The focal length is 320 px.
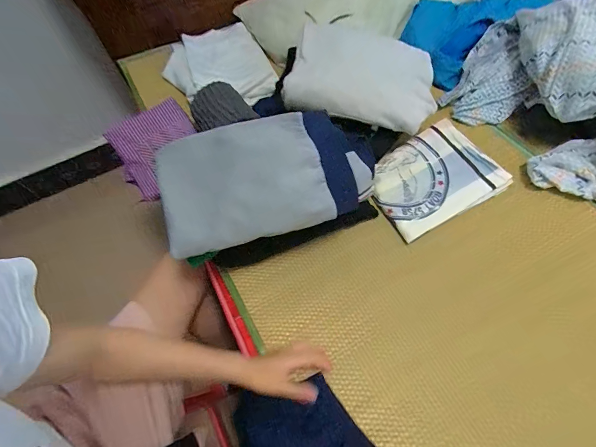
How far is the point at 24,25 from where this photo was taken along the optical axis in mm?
595

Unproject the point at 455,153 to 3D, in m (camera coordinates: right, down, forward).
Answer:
(0.354, -0.158, 0.727)

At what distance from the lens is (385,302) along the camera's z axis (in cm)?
60.8

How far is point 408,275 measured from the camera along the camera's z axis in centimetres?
62.7

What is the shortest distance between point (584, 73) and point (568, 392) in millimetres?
575

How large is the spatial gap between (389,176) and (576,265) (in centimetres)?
38.2

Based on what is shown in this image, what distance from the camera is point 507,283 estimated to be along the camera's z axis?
1.970 feet

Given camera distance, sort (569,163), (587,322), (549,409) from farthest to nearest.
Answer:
(569,163) → (587,322) → (549,409)

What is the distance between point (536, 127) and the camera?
0.761 m

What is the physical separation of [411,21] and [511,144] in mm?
464

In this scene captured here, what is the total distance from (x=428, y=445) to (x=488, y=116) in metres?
0.726

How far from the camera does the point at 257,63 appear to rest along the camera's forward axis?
90.1 centimetres

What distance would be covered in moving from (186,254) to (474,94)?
0.778 meters

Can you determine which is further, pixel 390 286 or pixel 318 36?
pixel 318 36

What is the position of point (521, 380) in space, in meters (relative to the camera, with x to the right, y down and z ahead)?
(0.366, 0.256, 0.531)

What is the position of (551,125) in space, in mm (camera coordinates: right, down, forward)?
(587, -227, 746)

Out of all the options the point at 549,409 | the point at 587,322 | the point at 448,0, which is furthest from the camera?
the point at 448,0

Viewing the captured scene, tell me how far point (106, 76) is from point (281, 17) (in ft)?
1.926

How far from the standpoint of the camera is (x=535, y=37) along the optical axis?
2.353 feet

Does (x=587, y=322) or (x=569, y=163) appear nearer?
(x=587, y=322)

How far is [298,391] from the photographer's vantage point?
0.484 m

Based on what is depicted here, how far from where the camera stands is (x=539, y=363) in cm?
53.9
